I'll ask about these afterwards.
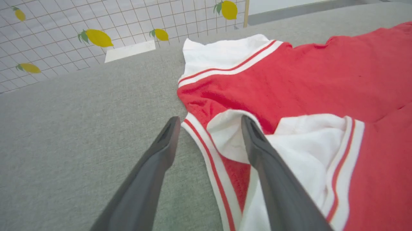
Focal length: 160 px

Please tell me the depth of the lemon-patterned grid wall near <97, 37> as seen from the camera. The lemon-patterned grid wall near <97, 37> has a depth from the camera of 63 cm.
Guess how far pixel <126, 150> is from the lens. Relative to the camera, pixel <126, 150> sits at a depth of 15 cm.
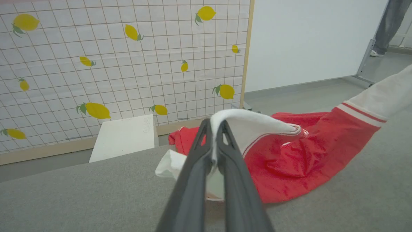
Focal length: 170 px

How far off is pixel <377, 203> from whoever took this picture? As far as I can tell, pixel <377, 203> is 22 cm from the camera.
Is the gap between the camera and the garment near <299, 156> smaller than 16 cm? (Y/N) N
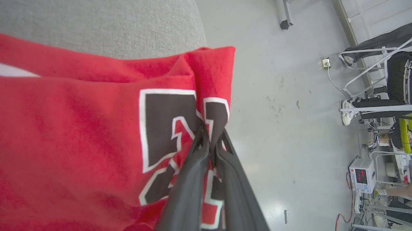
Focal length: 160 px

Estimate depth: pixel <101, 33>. The depth of pixel <101, 33> is 15 cm.
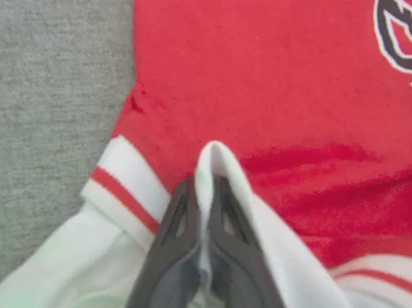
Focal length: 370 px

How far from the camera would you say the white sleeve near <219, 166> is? The white sleeve near <219, 166> has a depth from the camera of 10 cm.
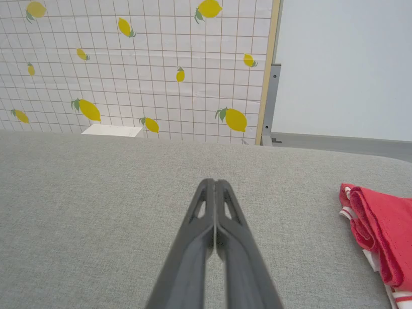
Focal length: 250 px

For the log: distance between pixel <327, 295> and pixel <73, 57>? The straight-line distance between pixel <327, 295> and pixel <73, 57> is 100 cm.
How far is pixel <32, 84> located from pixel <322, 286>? The straight-line distance between pixel <32, 84> and pixel <322, 286> is 115 cm.
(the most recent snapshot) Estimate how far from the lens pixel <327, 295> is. Pixel <327, 295> has a depth from the camera of 21 cm.
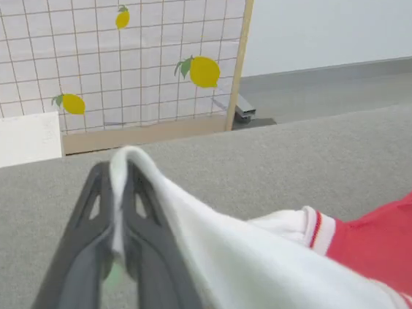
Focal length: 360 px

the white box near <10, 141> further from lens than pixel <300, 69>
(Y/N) N
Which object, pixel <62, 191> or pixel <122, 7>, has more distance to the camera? Seen from the camera, of pixel <62, 191> and pixel <122, 7> the further one is pixel <122, 7>.
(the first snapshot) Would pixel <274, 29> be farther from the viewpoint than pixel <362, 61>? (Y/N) Y
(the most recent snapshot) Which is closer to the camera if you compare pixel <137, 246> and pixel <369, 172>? Measured from the camera, the closer of pixel <137, 246> and pixel <369, 172> is pixel <137, 246>.
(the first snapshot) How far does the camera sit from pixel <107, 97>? The distance between the camera and pixel <107, 97> comes out to 20 cm.
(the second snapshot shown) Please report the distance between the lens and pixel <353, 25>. The camera sees pixel <353, 25> at a depth of 106 cm.
